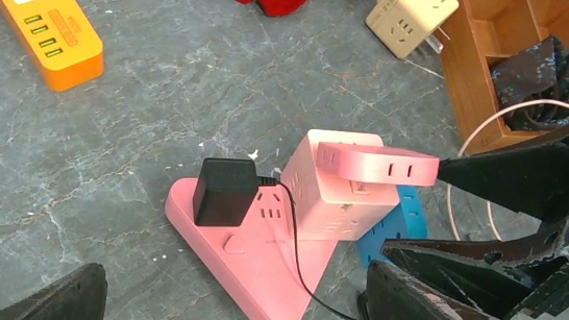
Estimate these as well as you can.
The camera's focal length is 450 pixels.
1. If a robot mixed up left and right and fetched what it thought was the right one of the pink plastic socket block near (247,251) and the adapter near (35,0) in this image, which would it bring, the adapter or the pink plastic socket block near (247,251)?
the adapter
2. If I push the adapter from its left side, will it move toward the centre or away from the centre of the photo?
toward the centre
